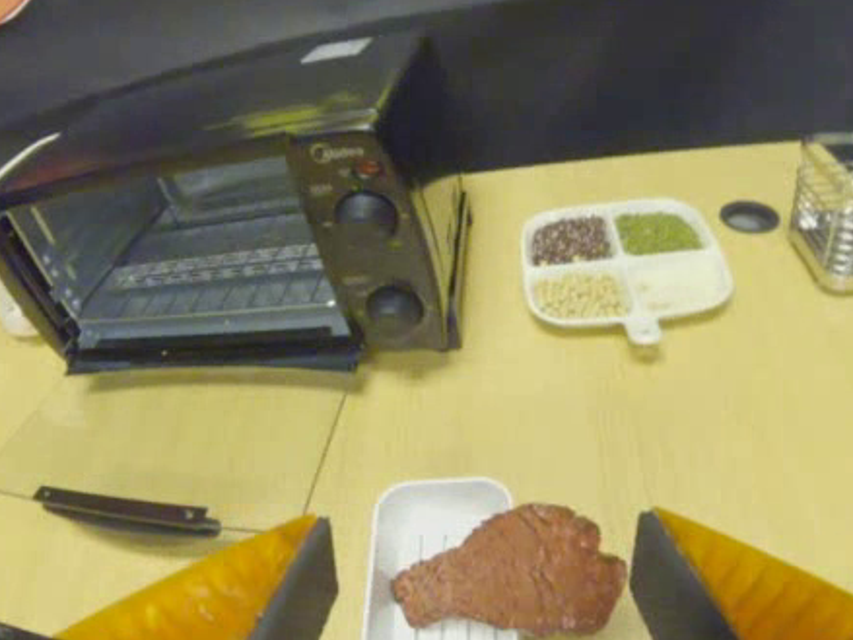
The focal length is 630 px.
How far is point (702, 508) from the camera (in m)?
0.306
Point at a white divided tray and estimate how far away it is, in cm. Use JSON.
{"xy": [675, 283], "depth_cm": 45.4}
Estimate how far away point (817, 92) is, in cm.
70.1
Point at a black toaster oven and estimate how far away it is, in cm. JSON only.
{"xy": [226, 228], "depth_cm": 56.3}
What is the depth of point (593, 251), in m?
0.498
